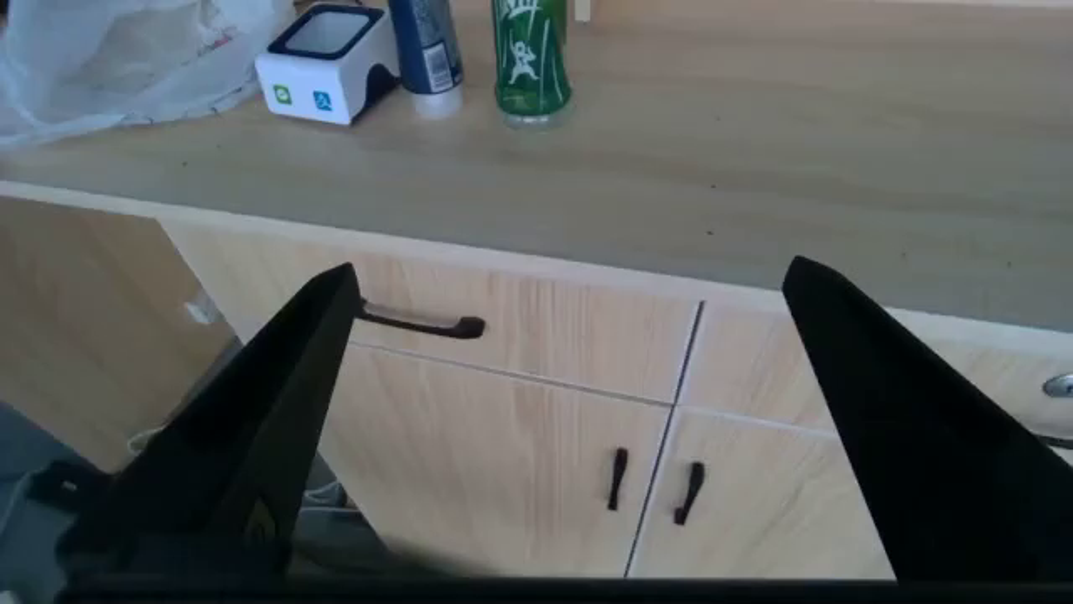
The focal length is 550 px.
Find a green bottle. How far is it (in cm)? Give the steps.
Pixel: (533, 91)
Edge pixels: (497, 63), (564, 60)
Size in the image = √((564 - 497)² + (63 - 60)²) = 67 px
Physical size ≈ 5.5 cm
Distance = focal length × physical size / size in the image = 550 × 5.5 / 67 = 45.1 cm
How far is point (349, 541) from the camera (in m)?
1.245
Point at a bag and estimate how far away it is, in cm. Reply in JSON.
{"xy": [109, 61], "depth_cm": 63.6}
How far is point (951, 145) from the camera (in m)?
0.442
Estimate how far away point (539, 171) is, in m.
0.444
